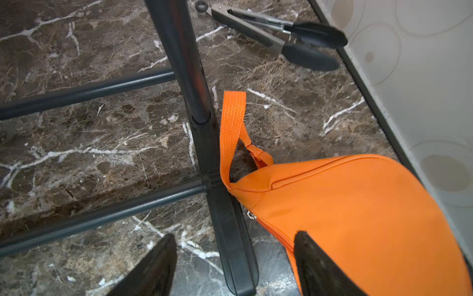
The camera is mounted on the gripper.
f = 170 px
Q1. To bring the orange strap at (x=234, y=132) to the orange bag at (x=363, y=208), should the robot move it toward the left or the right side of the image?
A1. right

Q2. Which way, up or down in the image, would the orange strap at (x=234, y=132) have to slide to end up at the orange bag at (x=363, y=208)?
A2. down

